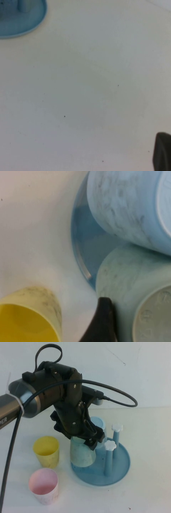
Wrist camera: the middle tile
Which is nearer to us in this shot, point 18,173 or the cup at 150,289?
The cup at 150,289
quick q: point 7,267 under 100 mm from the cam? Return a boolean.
False
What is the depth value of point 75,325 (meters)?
0.261 m
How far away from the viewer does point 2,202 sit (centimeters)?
24.9 cm
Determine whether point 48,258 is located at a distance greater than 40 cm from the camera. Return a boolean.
False
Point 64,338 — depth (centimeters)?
26.3 cm
